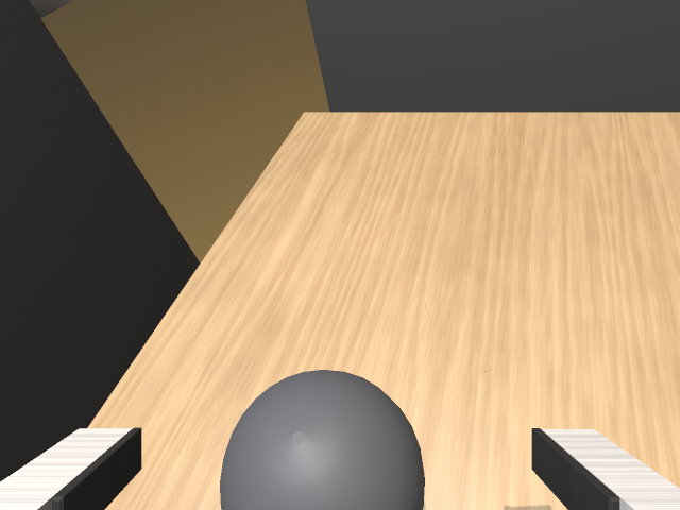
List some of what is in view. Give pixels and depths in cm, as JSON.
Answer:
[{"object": "ball", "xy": [323, 448], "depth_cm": 11.3}]

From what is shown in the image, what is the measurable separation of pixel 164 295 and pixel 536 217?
0.529 m

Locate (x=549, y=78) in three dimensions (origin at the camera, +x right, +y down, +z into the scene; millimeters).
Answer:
(184, -155, 366)

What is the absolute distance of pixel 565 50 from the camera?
0.347 meters

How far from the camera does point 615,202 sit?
0.240 metres

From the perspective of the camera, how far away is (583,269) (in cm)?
21.4

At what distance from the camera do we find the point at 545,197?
9.95 inches

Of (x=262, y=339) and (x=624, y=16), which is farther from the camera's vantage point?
(x=624, y=16)

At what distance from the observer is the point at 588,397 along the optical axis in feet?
0.564

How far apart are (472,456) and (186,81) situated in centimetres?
257.9

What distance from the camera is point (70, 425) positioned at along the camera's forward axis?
493mm

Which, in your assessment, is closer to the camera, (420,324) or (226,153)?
(420,324)

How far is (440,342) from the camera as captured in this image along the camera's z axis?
0.201m

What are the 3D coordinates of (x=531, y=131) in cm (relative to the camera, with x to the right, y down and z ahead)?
(13.7, -8.9, 29.9)

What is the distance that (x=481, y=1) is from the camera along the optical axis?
340mm

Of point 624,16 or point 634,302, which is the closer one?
point 634,302

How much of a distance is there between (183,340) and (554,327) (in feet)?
0.625

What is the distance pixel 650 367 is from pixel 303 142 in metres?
0.272
